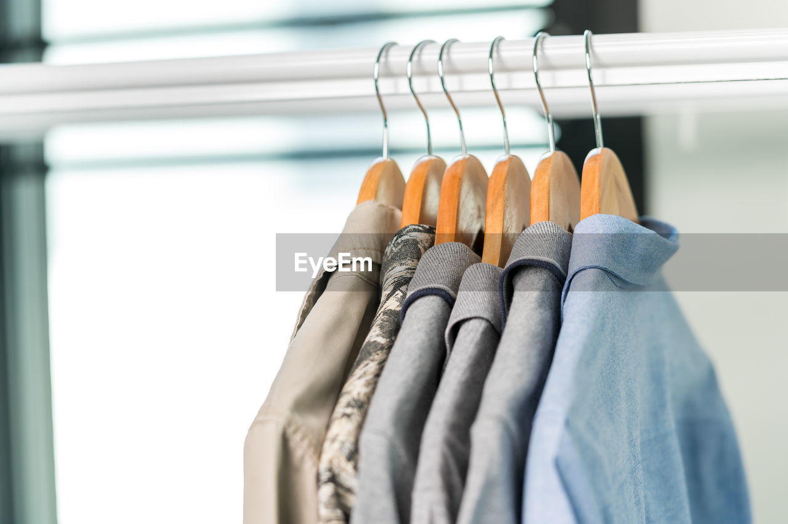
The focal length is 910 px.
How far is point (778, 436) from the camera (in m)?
1.07
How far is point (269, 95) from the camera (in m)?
0.76
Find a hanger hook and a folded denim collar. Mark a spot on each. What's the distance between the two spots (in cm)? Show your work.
Hanger hook: at (542, 93), depth ≈ 71.6 cm
Folded denim collar: at (622, 248), depth ≈ 64.0 cm
Difference in the image plane ≈ 12.9 cm
Depth difference = 71.6 - 64.0 = 7.6 cm
Distance = sqrt(difference in the image plane^2 + depth difference^2) = sqrt(12.9^2 + 7.6^2) = 15.0 cm
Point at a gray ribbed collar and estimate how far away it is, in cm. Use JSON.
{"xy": [537, 254], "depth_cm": 63.4}
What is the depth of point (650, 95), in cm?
72.9
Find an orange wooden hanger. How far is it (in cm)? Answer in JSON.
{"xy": [505, 194], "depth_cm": 70.7}
